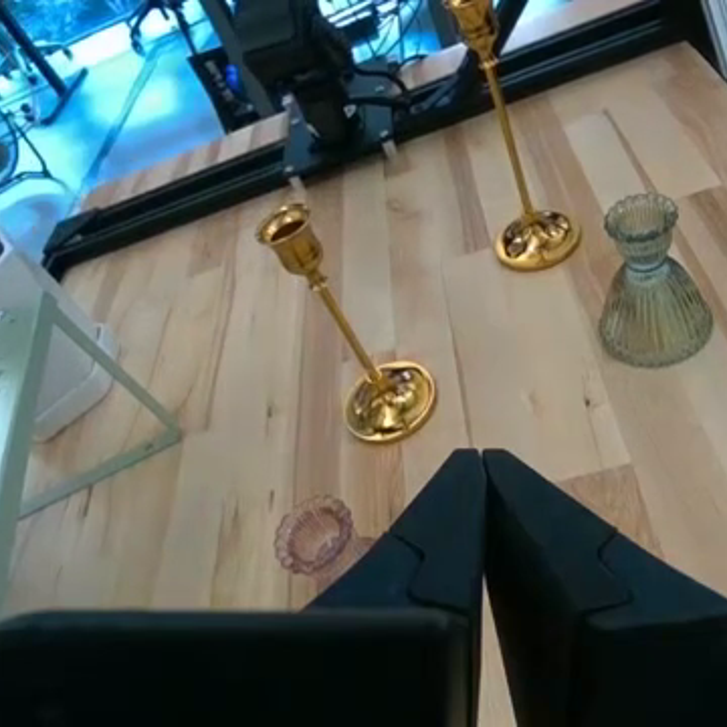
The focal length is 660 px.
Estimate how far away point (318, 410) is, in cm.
50.0
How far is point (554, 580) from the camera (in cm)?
6.5
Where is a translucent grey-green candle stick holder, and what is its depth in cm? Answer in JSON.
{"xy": [655, 320], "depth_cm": 41.2}
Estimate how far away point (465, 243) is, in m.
0.57
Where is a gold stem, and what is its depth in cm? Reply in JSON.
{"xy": [489, 61], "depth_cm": 42.4}
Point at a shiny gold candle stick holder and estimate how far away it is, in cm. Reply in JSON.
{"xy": [394, 392], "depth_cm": 46.4}
